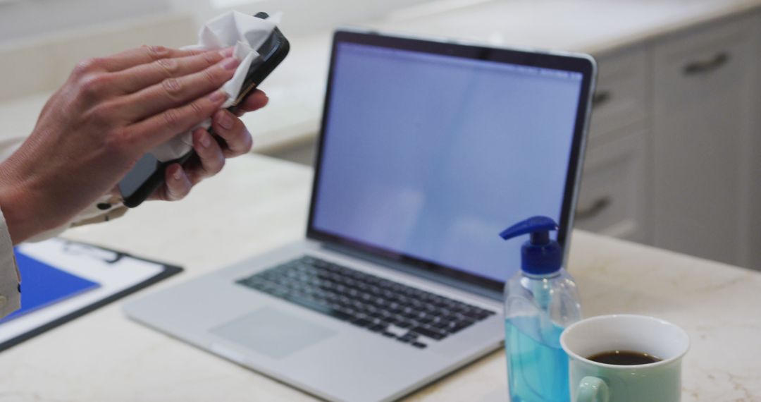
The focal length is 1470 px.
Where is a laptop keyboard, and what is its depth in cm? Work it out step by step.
Position in the image: (366, 302)
Edge pixels: (236, 281), (494, 313)
Size in pixels = sqrt((494 - 236)^2 + (313 - 281)^2) = 260 px
Actual size: about 21.2 cm
Depth = focal length * actual size / size in pixels = 1470 * 21.2 / 260 = 119.9 cm
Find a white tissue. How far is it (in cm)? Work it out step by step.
Position in the image: (244, 51)
Edge pixels: (165, 161), (253, 16)
Size in pixels = sqrt((253 - 165)^2 + (161 - 16)^2) = 170 px
Actual size: about 12.1 cm
Depth = focal length * actual size / size in pixels = 1470 * 12.1 / 170 = 104.6 cm
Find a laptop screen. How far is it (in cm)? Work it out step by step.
Position in the image: (442, 154)
Edge pixels: (319, 161), (577, 147)
Size in pixels = sqrt((577 - 319)^2 + (161 - 147)^2) = 258 px
Actual size: about 21.7 cm
Depth = focal length * actual size / size in pixels = 1470 * 21.7 / 258 = 123.6 cm
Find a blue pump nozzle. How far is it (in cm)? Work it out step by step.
Position in the image: (537, 245)
Edge pixels: (524, 221), (551, 273)
Size in pixels = sqrt((551 - 524)^2 + (273 - 221)^2) = 59 px
Actual size: about 3.9 cm
Depth = focal length * actual size / size in pixels = 1470 * 3.9 / 59 = 97.2 cm
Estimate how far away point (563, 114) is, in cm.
114.3
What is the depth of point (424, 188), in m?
1.25
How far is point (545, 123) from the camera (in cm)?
115.6
